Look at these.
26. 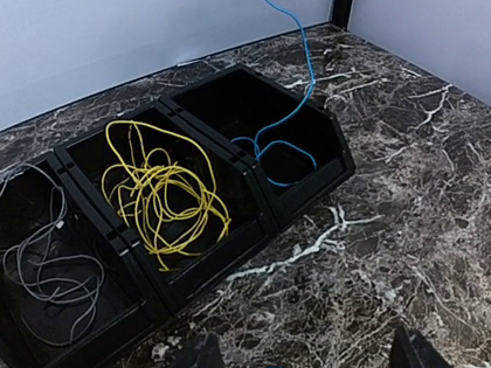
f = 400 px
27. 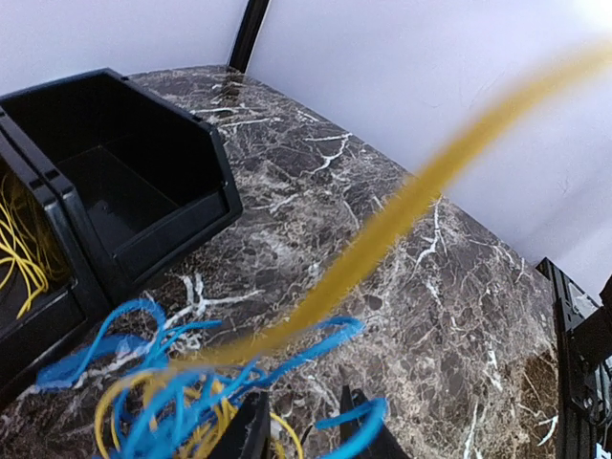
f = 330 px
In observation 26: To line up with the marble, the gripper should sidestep right.
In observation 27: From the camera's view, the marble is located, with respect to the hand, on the right.
